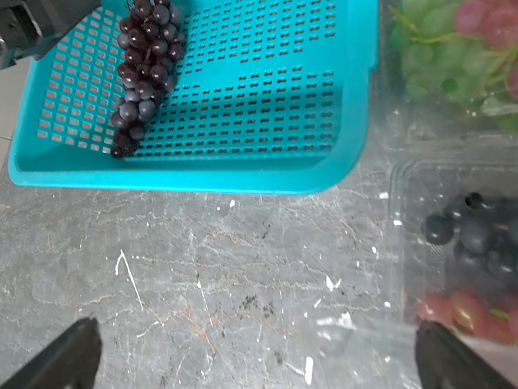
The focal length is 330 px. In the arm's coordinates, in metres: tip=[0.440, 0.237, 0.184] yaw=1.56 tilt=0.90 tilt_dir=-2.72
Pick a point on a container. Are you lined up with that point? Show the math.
Container: at (479, 88)
Where the gripper would land if it went straight down: (375, 296)
Gap right in the image: about 0.079 m
Gap up in the image: about 0.104 m
Image right, in the arm's axes = (cos(yaw), sin(yaw)) = (cos(1.56), sin(1.56)) = (0.011, 1.000)
Image up, in the arm's axes = (-sin(yaw), cos(yaw)) = (-1.000, 0.011)
Move = gap right * image right + gap up * image up = 0.079 * (0.011, 1.000) + 0.104 * (-1.000, 0.011) = (-0.103, 0.080) m
Goal = tip + move = (0.440, 0.237) + (-0.103, 0.080) = (0.337, 0.317) m
Length of the move = sqrt((-0.103)^2 + 0.080^2) = 0.130 m
Lined up (within 0.02 m)? 0.130 >= 0.02, so no
